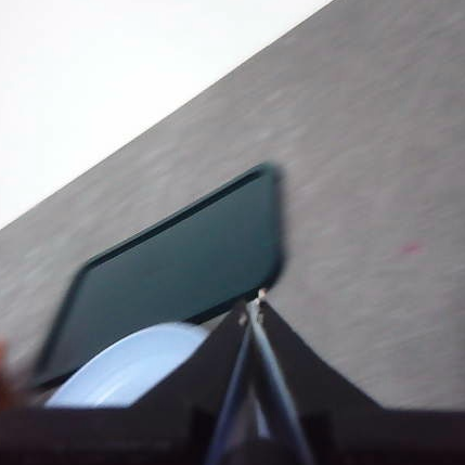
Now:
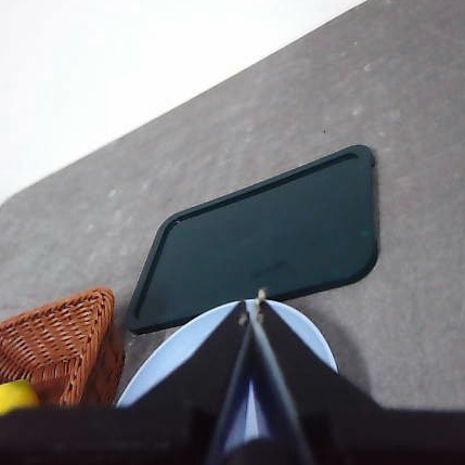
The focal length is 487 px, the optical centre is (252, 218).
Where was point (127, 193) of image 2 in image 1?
[45, 251]
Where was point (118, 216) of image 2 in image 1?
[34, 275]
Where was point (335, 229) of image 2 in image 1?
[244, 245]
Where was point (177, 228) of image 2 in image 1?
[91, 274]
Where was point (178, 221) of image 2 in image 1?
[90, 268]
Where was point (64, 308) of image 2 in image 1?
out of view
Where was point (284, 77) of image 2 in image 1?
[199, 118]
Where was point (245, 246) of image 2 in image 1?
[157, 279]
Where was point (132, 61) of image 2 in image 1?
[48, 119]
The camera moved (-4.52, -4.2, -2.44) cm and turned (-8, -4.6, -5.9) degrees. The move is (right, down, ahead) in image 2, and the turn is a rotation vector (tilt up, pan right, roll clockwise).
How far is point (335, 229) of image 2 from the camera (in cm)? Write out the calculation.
Match in image 1: (244, 245)
Lens distortion: small
With the camera's turn undone = (244, 245) rotated by (8, 4.6, 5.9) degrees = (284, 178)
Parallax in x = 284 - 335 = -51 px
Pixels from centre = 284 - 252 = 32 px
Depth = (focal length * move right - pixels from centre * move ahead) / parallax = (487 * (-4.52) - 32 * (-2.44)) / (-51) = (-2201.24 - (-78.08)) / (-51) = -2123.16 / (-51) = 41.6 cm
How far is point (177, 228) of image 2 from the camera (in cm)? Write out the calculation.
Match in image 1: (91, 274)
Lens distortion: small
With the camera's turn undone = (91, 274) rotated by (8, 4.6, 5.9) degrees = (133, 191)
Parallax in x = 133 - 177 = -44 px
Pixels from centre = 133 - 252 = -119 px
Depth = (focal length * move right - pixels from centre * move ahead) / parallax = (487 * (-4.52) - (-119) * (-2.44)) / (-44) = (-2201.24 - 290.36) / (-44) = -2491.6 / (-44) = 56.6 cm
